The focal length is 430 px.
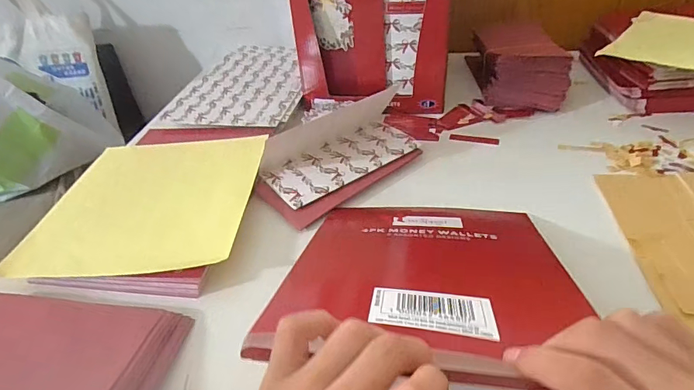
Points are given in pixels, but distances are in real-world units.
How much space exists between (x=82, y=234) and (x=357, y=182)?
281 mm

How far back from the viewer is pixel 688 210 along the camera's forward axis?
405 mm

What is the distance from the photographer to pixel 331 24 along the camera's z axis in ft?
1.836

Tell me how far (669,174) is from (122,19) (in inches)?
36.99

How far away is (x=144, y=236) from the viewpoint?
0.422 m

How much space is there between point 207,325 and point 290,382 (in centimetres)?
18.6

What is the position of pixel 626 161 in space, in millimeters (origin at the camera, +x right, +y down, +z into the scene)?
(308, -36, 476)

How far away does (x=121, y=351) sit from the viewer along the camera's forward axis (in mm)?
318

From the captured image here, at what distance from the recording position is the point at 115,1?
0.836m

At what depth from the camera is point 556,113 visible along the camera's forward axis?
1.879ft

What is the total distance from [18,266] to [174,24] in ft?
2.024

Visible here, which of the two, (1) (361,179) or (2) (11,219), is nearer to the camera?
(1) (361,179)

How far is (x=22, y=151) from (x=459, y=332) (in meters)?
0.754

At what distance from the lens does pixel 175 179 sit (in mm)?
480

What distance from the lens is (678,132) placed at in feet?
1.720

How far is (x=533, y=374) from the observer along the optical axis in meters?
0.185

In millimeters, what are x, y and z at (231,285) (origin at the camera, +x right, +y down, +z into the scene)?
(-101, 79, 380)

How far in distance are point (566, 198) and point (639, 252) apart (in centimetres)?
8.7

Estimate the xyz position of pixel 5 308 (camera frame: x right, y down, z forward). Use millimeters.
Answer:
(-294, 98, 373)

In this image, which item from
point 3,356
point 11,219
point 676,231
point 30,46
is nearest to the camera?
point 3,356

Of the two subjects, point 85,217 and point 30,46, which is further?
point 30,46

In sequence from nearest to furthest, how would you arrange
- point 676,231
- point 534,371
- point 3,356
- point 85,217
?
point 534,371 < point 3,356 < point 676,231 < point 85,217

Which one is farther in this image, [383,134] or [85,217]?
[383,134]
